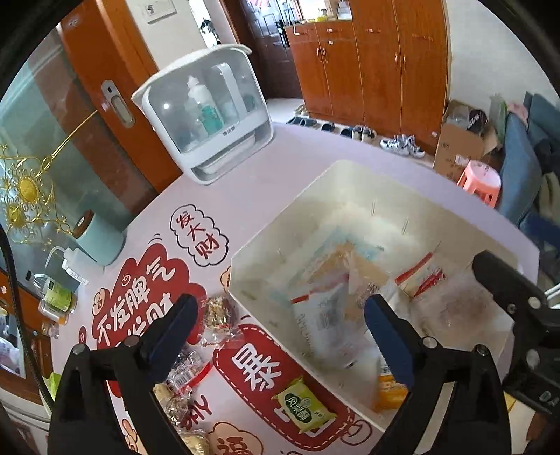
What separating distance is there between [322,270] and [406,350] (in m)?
0.202

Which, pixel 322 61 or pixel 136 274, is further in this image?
pixel 322 61

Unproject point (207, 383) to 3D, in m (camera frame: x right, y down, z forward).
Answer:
(-0.098, 0.202, 0.237)

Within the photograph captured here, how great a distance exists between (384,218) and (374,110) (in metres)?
1.599

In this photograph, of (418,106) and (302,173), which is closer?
(302,173)

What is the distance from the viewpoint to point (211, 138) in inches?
15.76

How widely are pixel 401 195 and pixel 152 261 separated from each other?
465 millimetres

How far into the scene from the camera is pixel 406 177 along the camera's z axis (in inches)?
13.51

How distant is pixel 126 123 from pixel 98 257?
350mm

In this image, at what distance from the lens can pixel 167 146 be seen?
0.381 metres

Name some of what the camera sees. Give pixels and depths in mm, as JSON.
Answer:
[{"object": "green packet", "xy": [303, 406], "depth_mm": 185}, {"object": "white plastic bin", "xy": [245, 266], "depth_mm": 258}, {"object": "white dish cabinet", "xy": [207, 119], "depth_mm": 392}, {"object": "teal canister", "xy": [98, 238], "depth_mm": 385}]

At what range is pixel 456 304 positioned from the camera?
202 millimetres

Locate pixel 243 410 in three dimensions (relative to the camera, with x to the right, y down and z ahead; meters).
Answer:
(-0.044, 0.221, 0.206)

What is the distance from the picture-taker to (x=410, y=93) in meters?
1.047

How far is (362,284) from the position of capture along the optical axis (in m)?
0.240

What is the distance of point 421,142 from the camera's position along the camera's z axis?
1.285 m

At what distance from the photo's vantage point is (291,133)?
52.1 centimetres

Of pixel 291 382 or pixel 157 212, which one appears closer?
pixel 291 382
